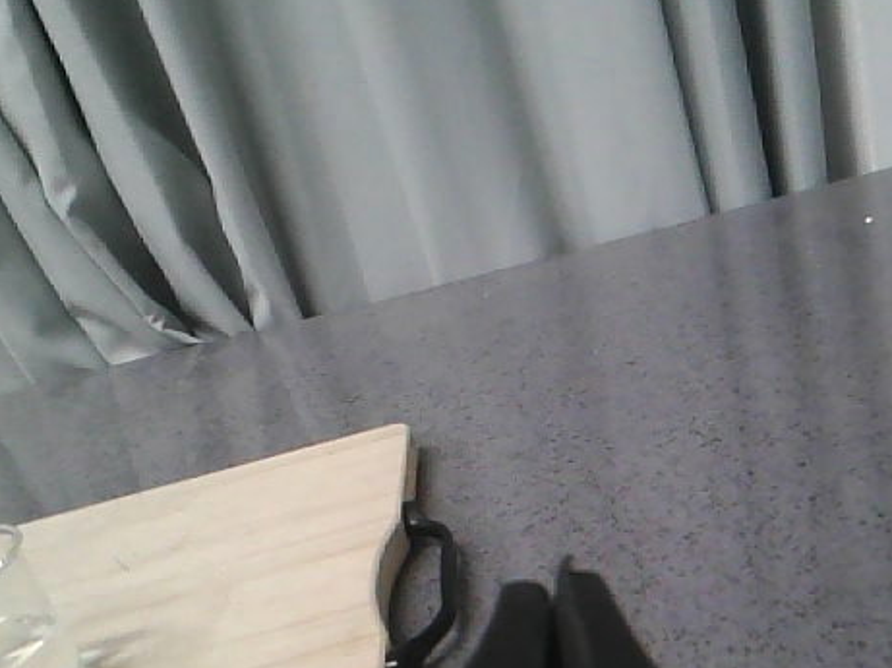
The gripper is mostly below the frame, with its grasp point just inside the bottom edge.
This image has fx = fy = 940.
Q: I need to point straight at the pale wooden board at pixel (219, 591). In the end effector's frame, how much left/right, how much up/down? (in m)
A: The alignment correction needed for the pale wooden board at pixel (219, 591) in the end effector's frame is 0.129 meters left and 0.132 meters down.
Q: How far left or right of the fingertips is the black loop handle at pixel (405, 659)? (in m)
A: Maybe 0.049 meters left.
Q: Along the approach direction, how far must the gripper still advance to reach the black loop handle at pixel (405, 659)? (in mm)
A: About 161 millimeters.
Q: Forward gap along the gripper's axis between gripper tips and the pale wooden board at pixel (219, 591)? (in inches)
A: The pale wooden board at pixel (219, 591) is 8.7 inches ahead.
